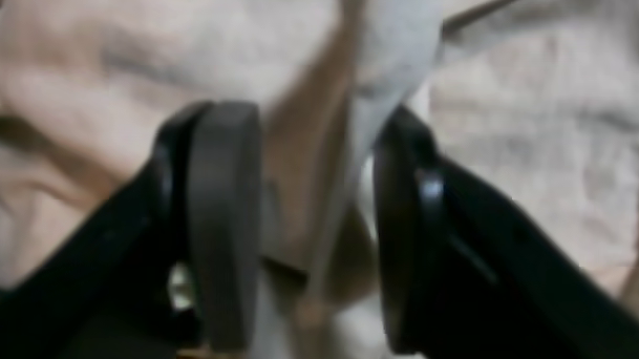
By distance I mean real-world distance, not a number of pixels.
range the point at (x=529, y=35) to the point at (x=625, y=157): 1 in
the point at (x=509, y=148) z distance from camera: 4 in
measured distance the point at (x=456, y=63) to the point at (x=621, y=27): 1 in
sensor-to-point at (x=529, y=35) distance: 4 in
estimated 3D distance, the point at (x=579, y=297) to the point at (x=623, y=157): 2 in
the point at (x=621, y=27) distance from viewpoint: 4 in
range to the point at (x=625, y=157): 4 in
